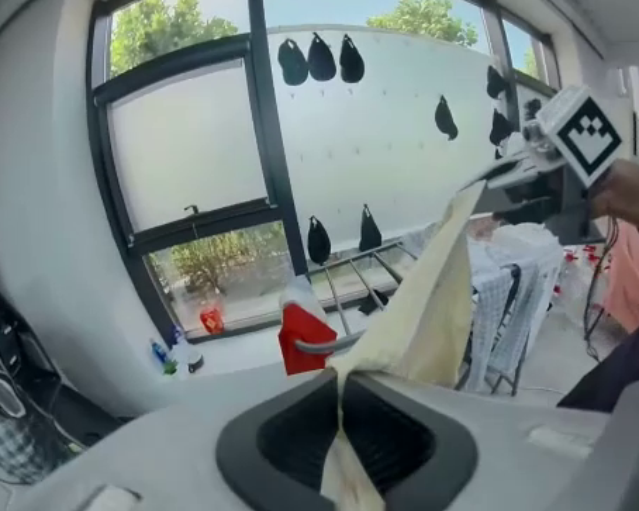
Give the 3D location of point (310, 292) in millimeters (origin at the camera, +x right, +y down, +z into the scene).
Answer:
(-33, 128, 739)

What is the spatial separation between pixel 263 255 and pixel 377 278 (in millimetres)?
740

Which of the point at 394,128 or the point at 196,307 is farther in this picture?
the point at 196,307

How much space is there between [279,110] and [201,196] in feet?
1.864

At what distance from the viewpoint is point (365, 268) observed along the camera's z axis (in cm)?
133.1

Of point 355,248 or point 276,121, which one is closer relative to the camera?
point 276,121

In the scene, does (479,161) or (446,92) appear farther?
(479,161)

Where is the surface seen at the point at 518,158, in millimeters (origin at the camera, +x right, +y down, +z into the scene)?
(225, -116, 173)

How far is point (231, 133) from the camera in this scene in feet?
3.004

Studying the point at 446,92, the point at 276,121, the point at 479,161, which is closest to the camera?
the point at 276,121

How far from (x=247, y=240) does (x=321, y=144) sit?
0.633 meters

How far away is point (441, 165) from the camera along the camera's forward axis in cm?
116.9

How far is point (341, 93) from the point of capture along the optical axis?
0.958 meters

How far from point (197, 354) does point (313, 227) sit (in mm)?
956

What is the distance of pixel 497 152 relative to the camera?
1.190m

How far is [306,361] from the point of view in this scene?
0.548 meters

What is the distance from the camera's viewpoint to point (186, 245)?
1.077 meters

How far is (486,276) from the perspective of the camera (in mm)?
457

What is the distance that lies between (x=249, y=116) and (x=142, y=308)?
3.763ft

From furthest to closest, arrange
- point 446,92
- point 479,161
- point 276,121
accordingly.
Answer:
point 479,161 > point 446,92 > point 276,121

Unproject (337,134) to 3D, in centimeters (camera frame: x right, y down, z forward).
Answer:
(8.3, -63.4, 103.0)

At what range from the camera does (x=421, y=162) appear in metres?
1.146

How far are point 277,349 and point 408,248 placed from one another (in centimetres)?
82.7
